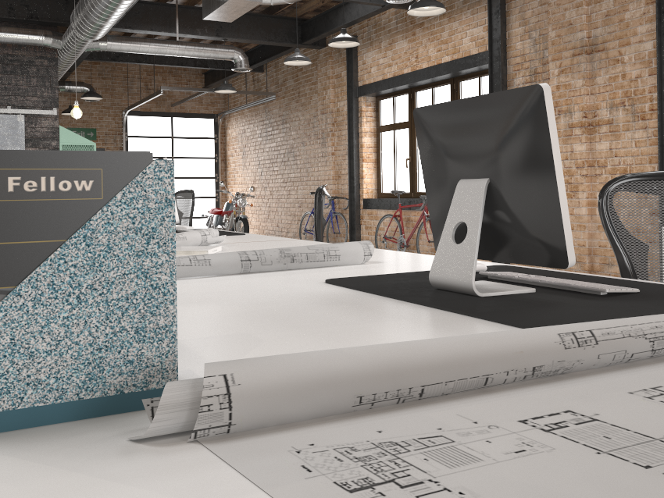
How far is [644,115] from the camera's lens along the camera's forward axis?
656 centimetres

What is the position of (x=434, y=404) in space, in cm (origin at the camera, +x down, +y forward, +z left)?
(19, 85, -12)

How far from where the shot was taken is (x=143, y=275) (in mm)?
829

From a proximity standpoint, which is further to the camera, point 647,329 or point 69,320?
point 647,329

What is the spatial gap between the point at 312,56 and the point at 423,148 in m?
11.0

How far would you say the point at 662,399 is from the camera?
863 mm

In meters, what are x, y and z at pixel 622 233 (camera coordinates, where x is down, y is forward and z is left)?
(-0.05, 2.42, -1.00)

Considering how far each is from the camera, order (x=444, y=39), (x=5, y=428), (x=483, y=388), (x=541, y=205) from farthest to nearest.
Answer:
(x=444, y=39), (x=541, y=205), (x=483, y=388), (x=5, y=428)

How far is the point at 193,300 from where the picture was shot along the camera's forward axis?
1692 millimetres

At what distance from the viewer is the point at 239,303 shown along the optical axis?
164cm

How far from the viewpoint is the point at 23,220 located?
76 centimetres

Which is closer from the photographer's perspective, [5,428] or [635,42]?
[5,428]

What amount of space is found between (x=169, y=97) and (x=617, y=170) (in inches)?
454

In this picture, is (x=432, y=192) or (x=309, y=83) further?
(x=309, y=83)

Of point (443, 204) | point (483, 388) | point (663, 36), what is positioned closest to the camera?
point (483, 388)

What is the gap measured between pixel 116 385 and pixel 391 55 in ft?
32.5

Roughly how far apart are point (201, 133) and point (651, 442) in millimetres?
16262

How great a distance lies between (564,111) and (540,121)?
6.26m

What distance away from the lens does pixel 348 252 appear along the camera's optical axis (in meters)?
2.42

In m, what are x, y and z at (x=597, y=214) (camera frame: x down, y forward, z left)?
(-0.36, 7.14, -2.71)

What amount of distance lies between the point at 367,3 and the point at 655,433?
30.0 feet

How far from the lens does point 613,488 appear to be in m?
0.61

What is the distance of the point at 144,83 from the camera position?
15580 mm
